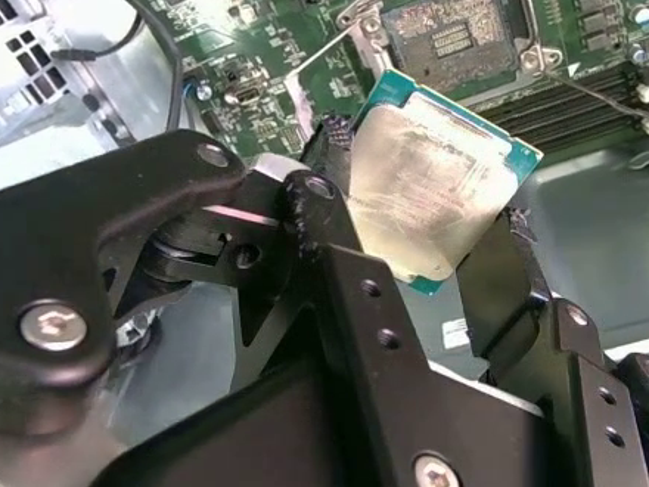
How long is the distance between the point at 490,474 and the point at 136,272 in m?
0.07

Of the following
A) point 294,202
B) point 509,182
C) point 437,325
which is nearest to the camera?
point 294,202

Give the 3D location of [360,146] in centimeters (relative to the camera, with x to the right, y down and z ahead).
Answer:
(0.9, -2.3, 13.9)

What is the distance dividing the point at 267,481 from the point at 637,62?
29.9cm

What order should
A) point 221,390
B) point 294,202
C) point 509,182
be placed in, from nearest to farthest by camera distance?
point 294,202
point 509,182
point 221,390

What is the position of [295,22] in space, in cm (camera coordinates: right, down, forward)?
(-1.4, -11.2, 29.6)

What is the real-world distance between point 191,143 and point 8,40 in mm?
251

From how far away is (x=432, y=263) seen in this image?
15.6 cm

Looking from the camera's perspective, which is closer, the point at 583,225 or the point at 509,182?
the point at 509,182

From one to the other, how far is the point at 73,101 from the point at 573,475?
0.859ft

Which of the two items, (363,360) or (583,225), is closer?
(363,360)

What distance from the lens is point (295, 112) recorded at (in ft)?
1.07

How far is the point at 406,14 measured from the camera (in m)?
0.28

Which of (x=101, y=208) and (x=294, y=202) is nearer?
(x=101, y=208)

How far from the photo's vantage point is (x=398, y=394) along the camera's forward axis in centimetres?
7.1

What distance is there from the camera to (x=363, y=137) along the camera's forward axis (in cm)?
13.7

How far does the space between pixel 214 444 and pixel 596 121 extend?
307 mm

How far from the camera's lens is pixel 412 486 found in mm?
60

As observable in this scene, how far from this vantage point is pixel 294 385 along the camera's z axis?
0.07 m

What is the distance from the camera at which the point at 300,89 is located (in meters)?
0.32

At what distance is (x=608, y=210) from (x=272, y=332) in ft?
0.81

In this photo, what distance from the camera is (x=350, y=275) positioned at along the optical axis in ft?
0.29

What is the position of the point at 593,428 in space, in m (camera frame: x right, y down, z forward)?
(0.039, 0.027, 0.082)
